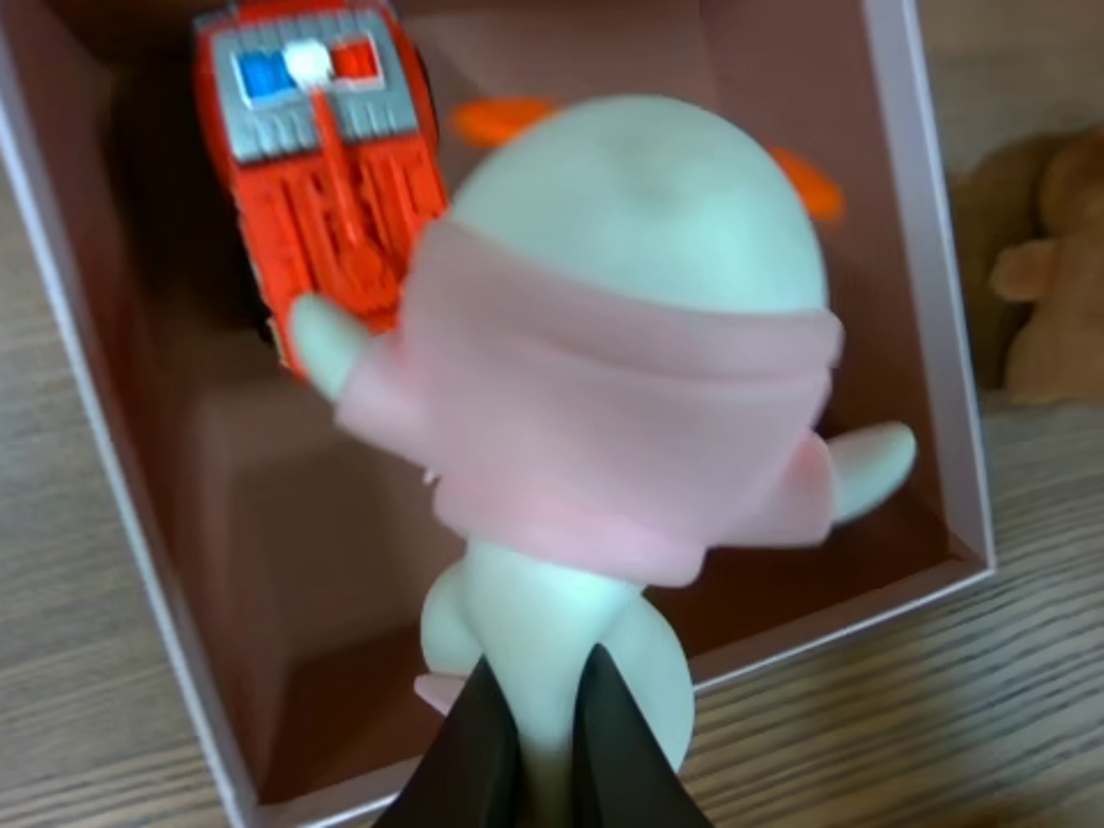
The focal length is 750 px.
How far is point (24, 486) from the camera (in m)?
0.218
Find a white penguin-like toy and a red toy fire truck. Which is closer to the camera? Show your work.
White penguin-like toy: pixel (594, 378), depth ≈ 7.2 cm
Red toy fire truck: pixel (309, 70), depth ≈ 16.8 cm
Compare the depths: 7.2 < 16.8
Closer to the camera: white penguin-like toy
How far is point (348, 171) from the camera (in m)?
0.172
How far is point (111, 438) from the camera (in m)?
0.145
